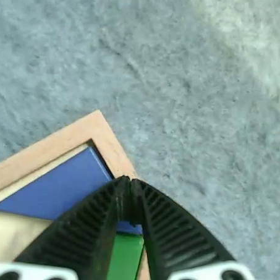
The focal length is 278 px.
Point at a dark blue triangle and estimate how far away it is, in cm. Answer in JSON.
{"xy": [58, 190], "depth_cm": 12.2}
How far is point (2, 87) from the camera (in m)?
0.13
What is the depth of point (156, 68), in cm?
14.2
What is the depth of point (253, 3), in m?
0.16
